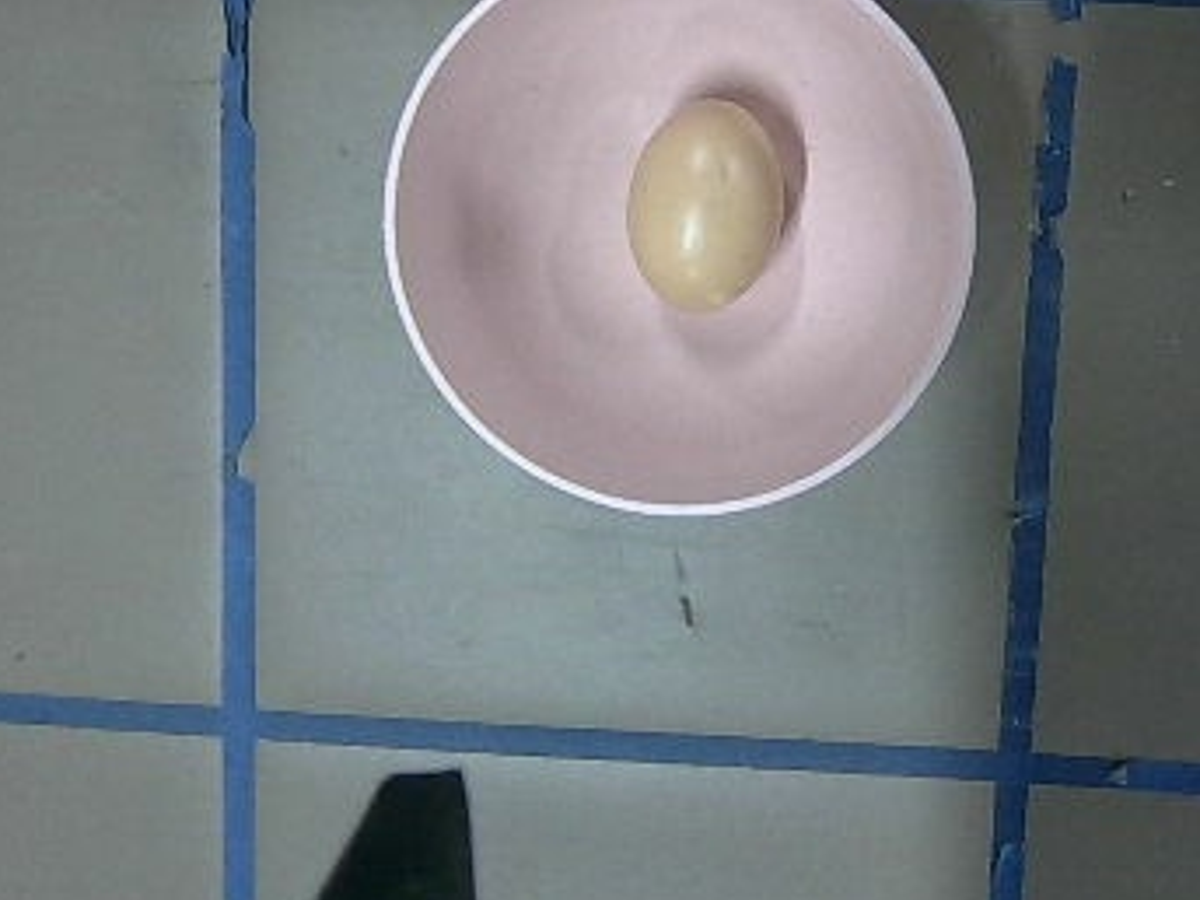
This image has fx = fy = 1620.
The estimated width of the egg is 4.2cm.
